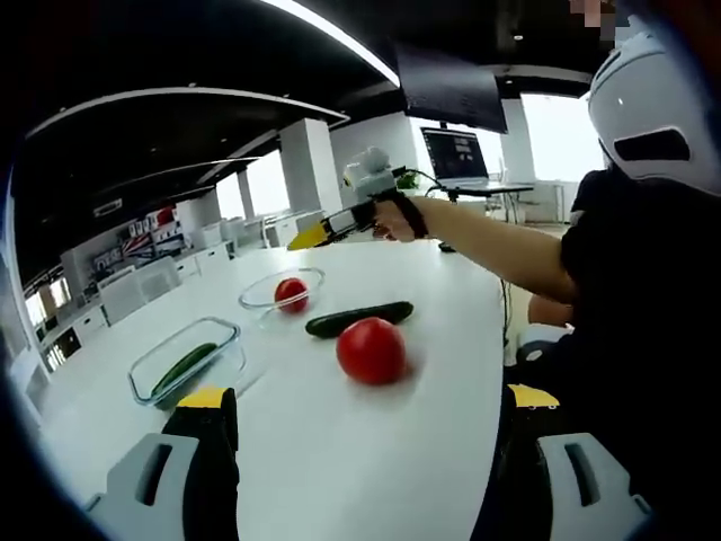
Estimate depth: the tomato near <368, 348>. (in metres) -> Approximately 0.230 m.
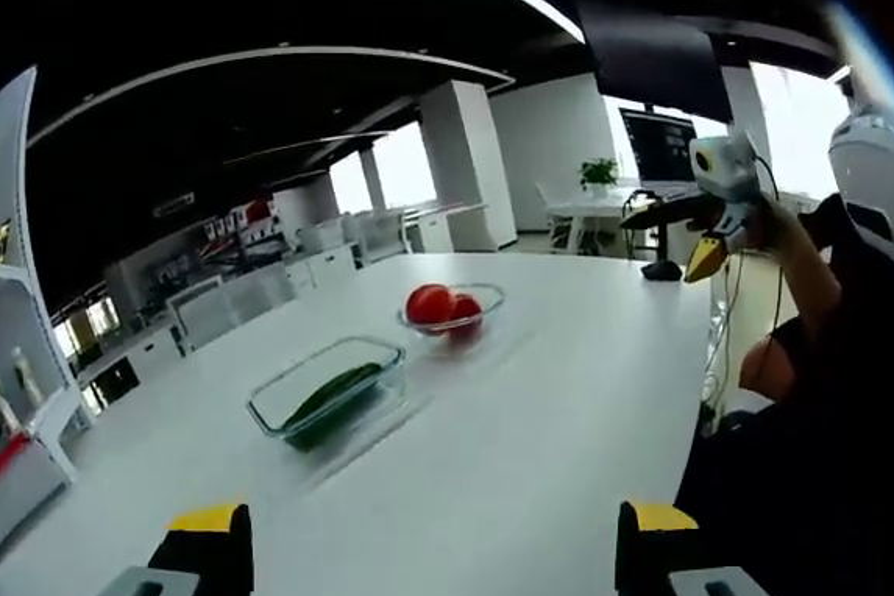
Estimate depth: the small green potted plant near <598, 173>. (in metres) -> Approximately 2.264 m.
